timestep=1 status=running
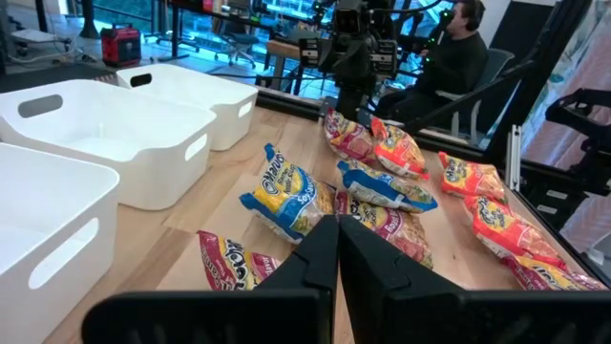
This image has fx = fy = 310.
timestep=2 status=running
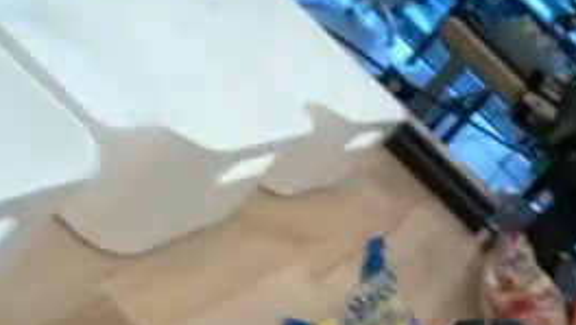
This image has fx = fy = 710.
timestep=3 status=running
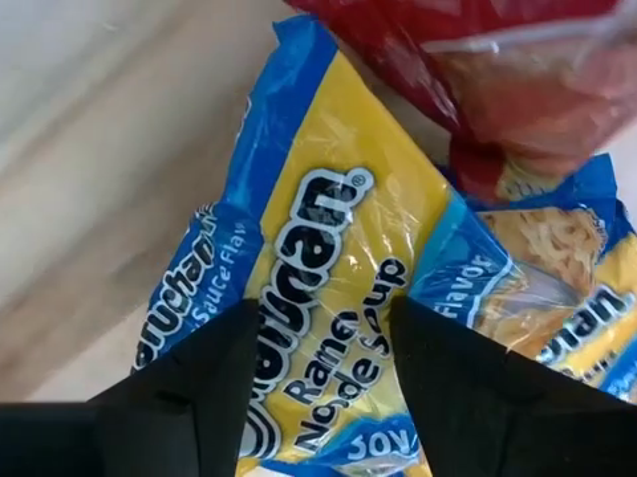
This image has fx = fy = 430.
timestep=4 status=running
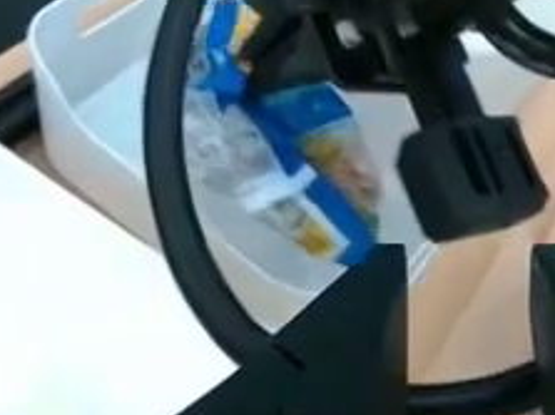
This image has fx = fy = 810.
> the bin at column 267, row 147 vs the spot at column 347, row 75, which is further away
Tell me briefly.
The bin at column 267, row 147 is deeper.
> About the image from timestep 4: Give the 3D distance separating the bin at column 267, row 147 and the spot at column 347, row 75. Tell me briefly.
About 0.074 metres.
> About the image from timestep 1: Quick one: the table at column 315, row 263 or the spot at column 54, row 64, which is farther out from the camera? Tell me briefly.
The more distant is the spot at column 54, row 64.
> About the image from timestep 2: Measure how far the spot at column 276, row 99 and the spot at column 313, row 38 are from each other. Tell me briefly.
Around 0.185 metres, point to point.
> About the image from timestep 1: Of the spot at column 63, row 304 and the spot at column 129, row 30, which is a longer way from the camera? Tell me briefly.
It's the spot at column 129, row 30.
